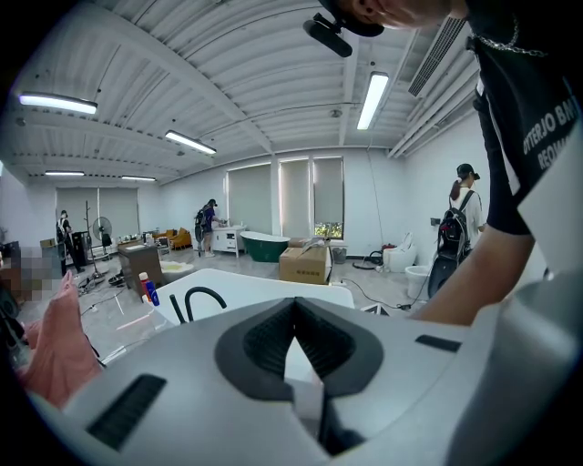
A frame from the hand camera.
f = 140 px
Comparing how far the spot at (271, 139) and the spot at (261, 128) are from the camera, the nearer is the spot at (261, 128).
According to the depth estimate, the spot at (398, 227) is 290 cm from the camera.
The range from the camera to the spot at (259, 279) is 117 cm.
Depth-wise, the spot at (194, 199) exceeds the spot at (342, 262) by 120 cm.
